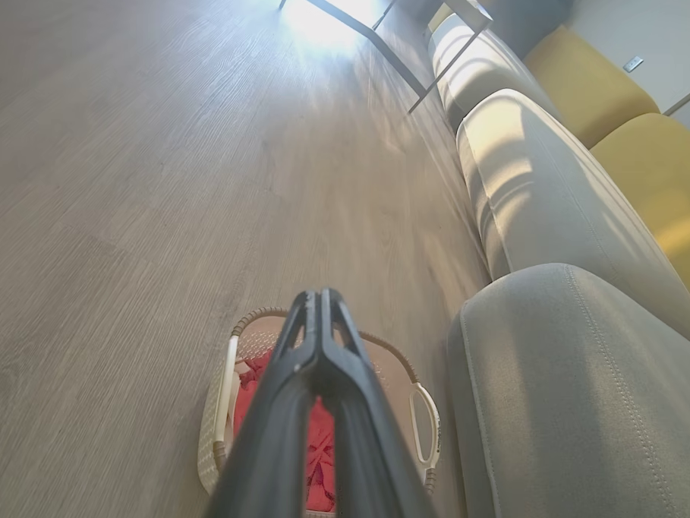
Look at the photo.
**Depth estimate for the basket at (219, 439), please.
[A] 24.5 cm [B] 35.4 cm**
B

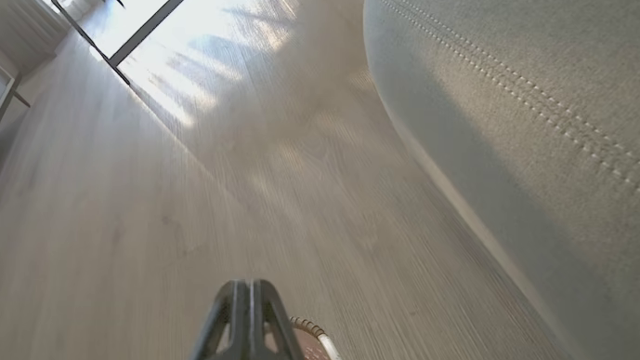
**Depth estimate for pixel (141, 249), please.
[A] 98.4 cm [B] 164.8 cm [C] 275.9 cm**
A

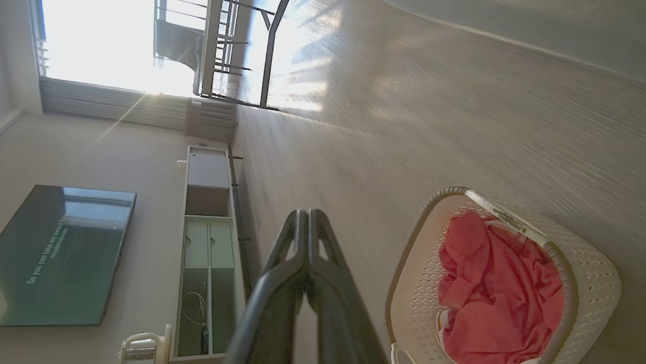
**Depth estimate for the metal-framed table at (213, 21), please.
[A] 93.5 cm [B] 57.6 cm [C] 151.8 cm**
C

